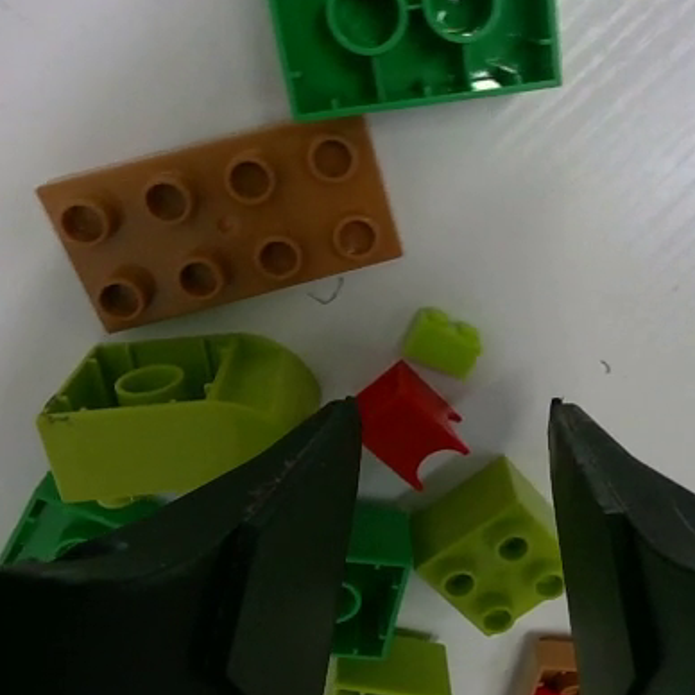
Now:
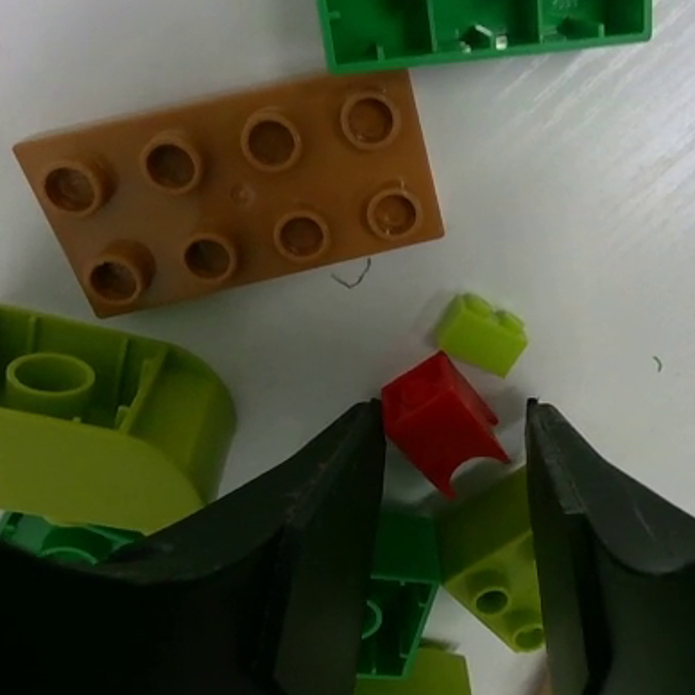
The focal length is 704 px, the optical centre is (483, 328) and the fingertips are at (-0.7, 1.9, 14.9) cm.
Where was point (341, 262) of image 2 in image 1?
[313, 280]
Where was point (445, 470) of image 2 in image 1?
[411, 464]
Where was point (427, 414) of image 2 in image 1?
[389, 414]
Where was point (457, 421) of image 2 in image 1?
[418, 420]
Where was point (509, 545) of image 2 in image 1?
[475, 531]
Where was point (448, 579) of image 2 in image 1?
[420, 564]
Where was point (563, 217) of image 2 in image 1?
[507, 239]
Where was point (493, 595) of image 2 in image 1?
[460, 578]
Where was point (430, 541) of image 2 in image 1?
[405, 529]
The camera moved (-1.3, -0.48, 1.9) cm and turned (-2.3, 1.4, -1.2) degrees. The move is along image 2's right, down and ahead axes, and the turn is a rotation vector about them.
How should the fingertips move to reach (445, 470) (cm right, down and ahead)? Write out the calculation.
Same point in image 1: (411, 464)
Lens distortion: small
With the camera's turn undone = (411, 464) rotated by (2.3, -1.4, 1.2) degrees = (392, 434)
Disparity in x = 392 - 445 = -53 px
Pixels from centre = 392 - 483 = -91 px
Depth = (focal length · move right - pixels from centre · move ahead) / disparity = (704 · (-1.3) - (-91) · 1.9) / (-53) = (-915.2 - (-172.9)) / (-53) = -742.3 / (-53) = 14.0 cm
Right of the camera = (x - centre x) · depth / focal length = (445 - 483) · 14.0 / 704 = -0.8 cm
Down from the camera = (y - centre y) · depth / focal length = (470 - 328) · 14.0 / 704 = 2.8 cm
From the fingertips = (right, down, depth) - fingertips = (-0.8, 2.8, 14.0) - (-0.7, 1.9, 14.9) = (-0.1, 0.9, -0.9) cm
Is that point where the fingertips would close? yes
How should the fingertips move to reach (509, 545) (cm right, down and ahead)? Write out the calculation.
Same point in image 1: (475, 531)
Lens distortion: small
With the camera's turn undone = (475, 531) rotated by (2.3, -1.4, 1.2) degrees = (454, 500)
Disparity in x = 454 - 509 = -55 px
Pixels from centre = 454 - 483 = -29 px
Depth = (focal length · move right - pixels from centre · move ahead) / disparity = (704 · (-1.3) - (-29) · 1.9) / (-55) = (-915.2 - (-55.1)) / (-55) = -860.1 / (-55) = 15.6 cm
Right of the camera = (x - centre x) · depth / focal length = (509 - 483) · 15.6 / 704 = 0.6 cm
Down from the camera = (y - centre y) · depth / focal length = (545 - 328) · 15.6 / 704 = 4.8 cm
From the fingertips = (right, down, depth) - fingertips = (0.6, 4.8, 15.6) - (-0.7, 1.9, 14.9) = (1.3, 2.9, 0.7) cm
Is that point where the fingertips would close? no
